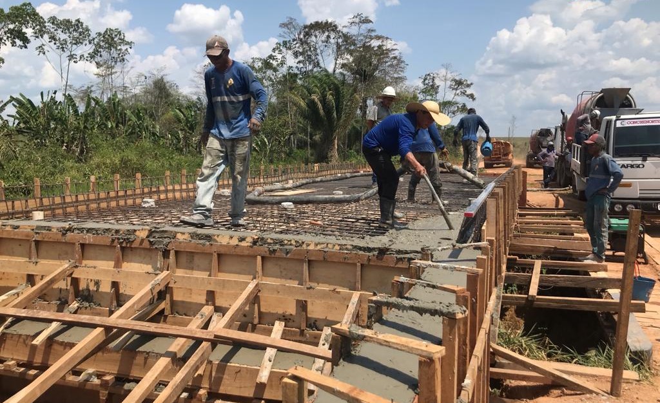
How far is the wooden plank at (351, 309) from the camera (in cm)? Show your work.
Endpoints: (359, 292), (345, 326)
Physical size ≈ 28.6 cm
Size in the image = √((359 - 345)² + (326 - 292)²) = 37 px
Focal length ≈ 450 px
Depth = focal length · physical size / size in the image = 450 · 28.6 / 37 = 347.8 cm
